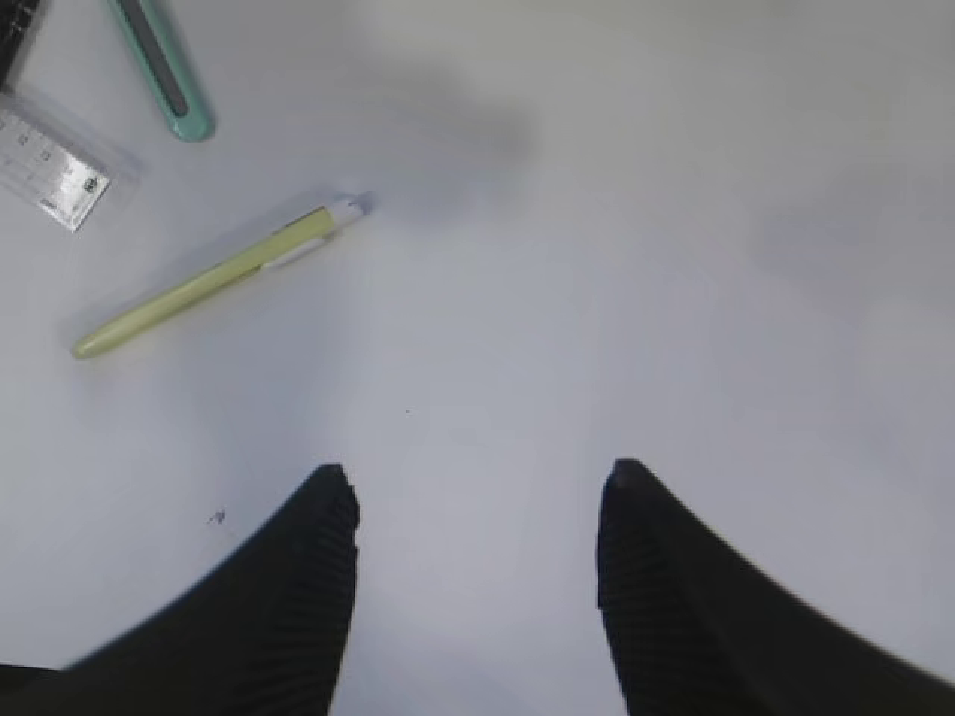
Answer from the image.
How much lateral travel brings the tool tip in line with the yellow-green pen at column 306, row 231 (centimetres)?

6.4 cm to the left

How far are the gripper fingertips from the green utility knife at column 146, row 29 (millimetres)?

259 mm

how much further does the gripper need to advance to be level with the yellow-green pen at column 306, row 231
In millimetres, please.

190 mm

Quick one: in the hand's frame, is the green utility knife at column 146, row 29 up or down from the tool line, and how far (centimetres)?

6.1 cm up

